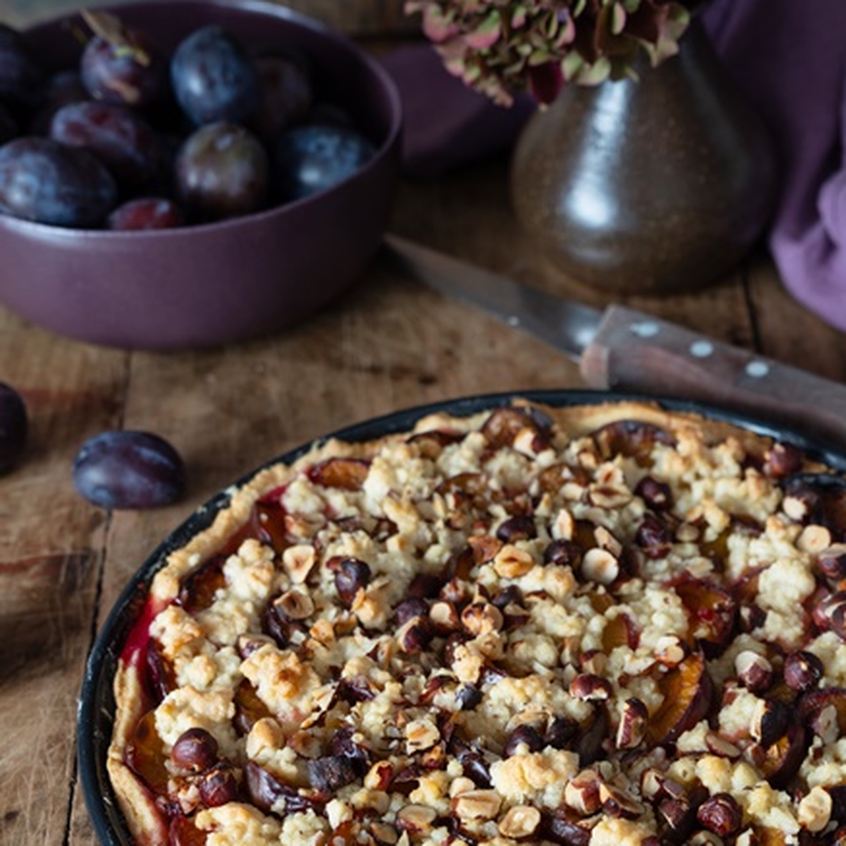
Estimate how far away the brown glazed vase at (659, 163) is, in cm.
107.3
